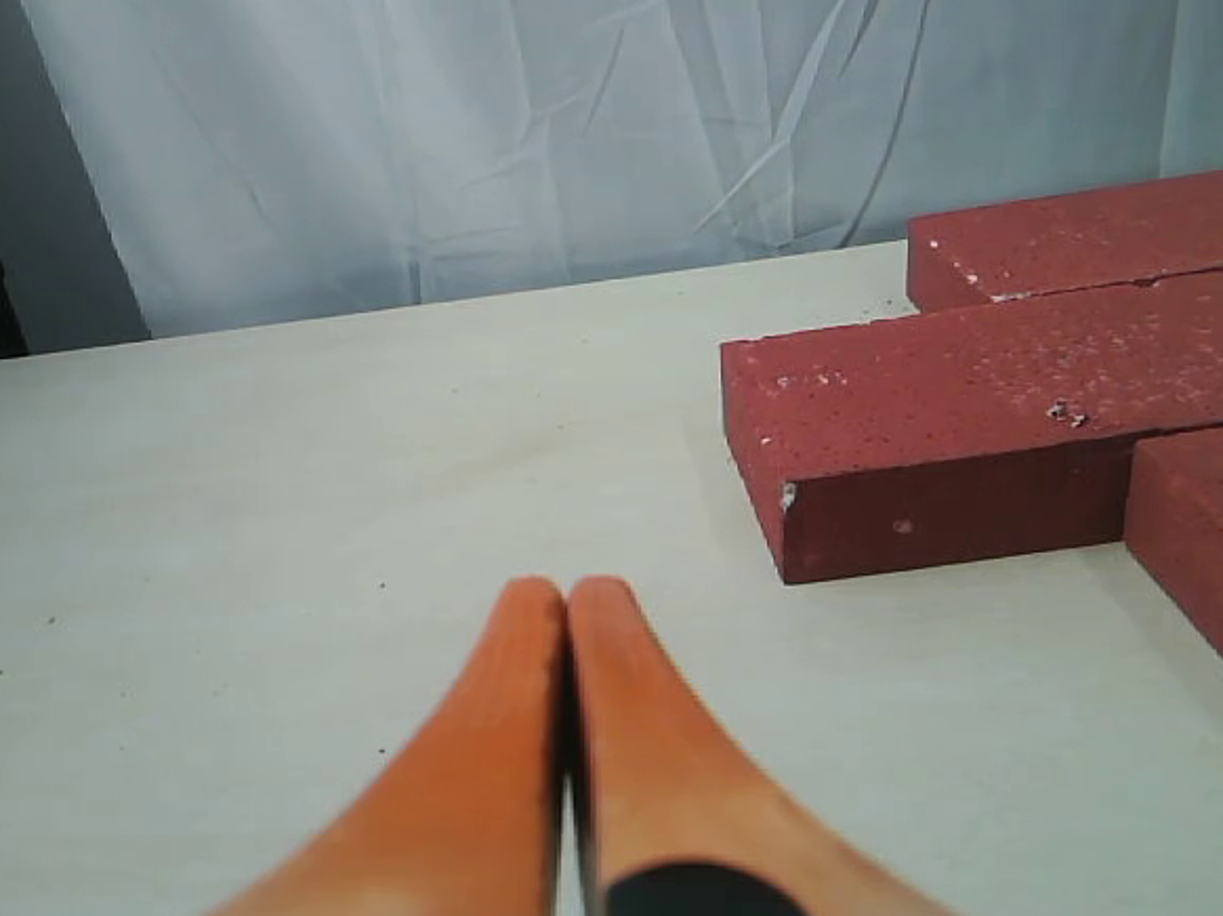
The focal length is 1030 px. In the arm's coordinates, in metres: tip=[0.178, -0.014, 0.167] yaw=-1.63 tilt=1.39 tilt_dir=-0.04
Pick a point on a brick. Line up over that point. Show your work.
Brick: pixel (957, 433)
Where the gripper would land: below the image
Gap right in the image ≈ 0.142 m
Gap up in the image ≈ 0.246 m
Image right, in the arm's axes = (cos(yaw), sin(yaw)) = (cos(-1.63), sin(-1.63)) = (-0.059, -0.998)
Image up, in the arm's axes = (-sin(yaw), cos(yaw)) = (0.998, -0.059)
Move = gap right × image right + gap up × image up = 0.142 × (-0.059, -0.998) + 0.246 × (0.998, -0.059) = (0.237, -0.156) m
New position = tip + move = (0.178, -0.014) + (0.237, -0.156) = (0.415, -0.170) m
Distance to move = √(0.237² + (-0.156)²) = 0.284 m
Lined up to begin with (within 0.02 m)? 0.284 ≥ 0.02, so no
